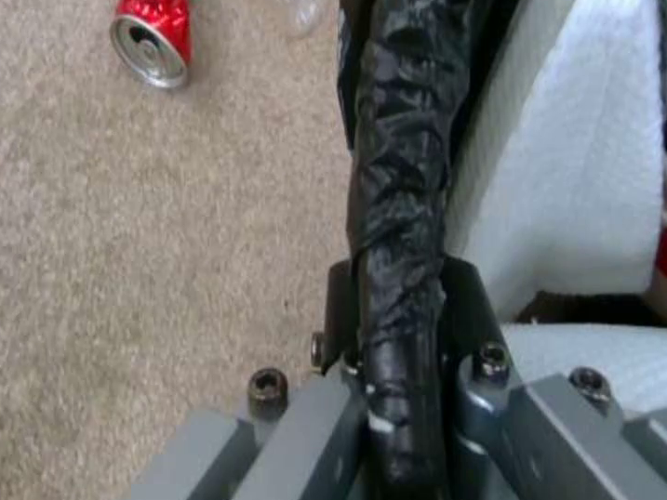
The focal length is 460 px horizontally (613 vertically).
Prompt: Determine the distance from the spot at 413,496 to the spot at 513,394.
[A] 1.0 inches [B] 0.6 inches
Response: A

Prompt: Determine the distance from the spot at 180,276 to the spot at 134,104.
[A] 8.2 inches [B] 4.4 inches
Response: B

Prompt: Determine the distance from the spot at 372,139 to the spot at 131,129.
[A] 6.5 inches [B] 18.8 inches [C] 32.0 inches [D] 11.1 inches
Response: D

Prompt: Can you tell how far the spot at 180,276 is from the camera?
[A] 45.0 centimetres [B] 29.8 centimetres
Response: B

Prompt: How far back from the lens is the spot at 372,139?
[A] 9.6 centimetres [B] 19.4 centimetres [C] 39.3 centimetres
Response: A

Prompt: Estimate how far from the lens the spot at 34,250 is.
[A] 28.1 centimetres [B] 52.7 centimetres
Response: A

